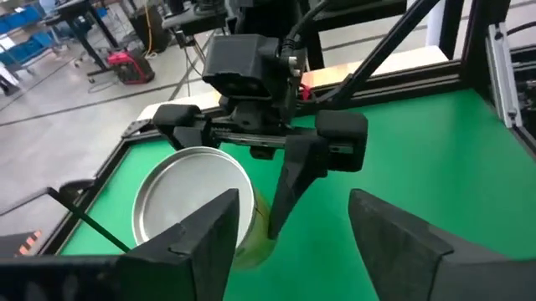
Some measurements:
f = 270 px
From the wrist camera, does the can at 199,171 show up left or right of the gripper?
left
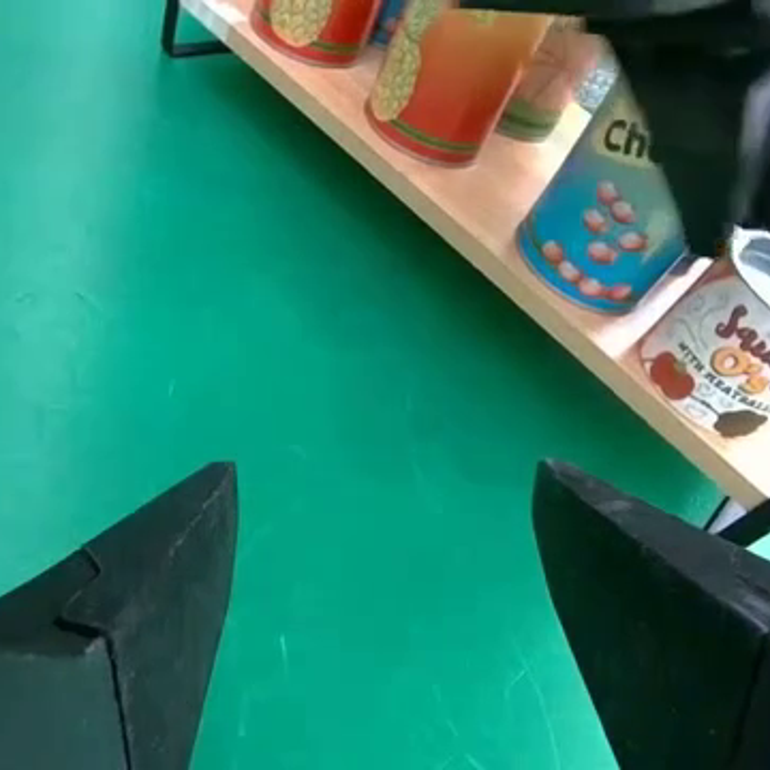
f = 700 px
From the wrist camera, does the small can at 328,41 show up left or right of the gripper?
left
